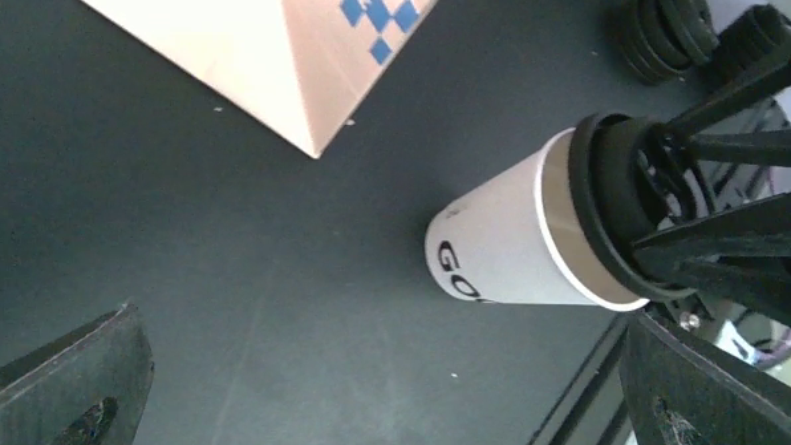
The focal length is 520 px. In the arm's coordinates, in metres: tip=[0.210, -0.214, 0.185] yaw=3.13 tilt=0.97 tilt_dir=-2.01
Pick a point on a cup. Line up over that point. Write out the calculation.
Cup: pixel (507, 245)
Where the gripper would land: (190, 364)
Gap right in the picture ≈ 0.120 m
Gap up in the picture ≈ 0.054 m
Picture right, in the arm's axes = (cos(yaw), sin(yaw)) = (cos(3.13), sin(3.13)) = (-1.000, 0.012)
Picture up, in the arm's axes = (-sin(yaw), cos(yaw)) = (-0.012, -1.000)
Move = gap right · picture right + gap up · picture up = 0.120 · (-1.000, 0.012) + 0.054 · (-0.012, -1.000) = (-0.121, -0.053) m
Target = tip + move = (0.210, -0.214) + (-0.121, -0.053) = (0.089, -0.267) m
Length of the move = √((-0.121)² + (-0.053)²) = 0.132 m
Already lined up (within 0.02 m)? 0.132 ≥ 0.02, so no
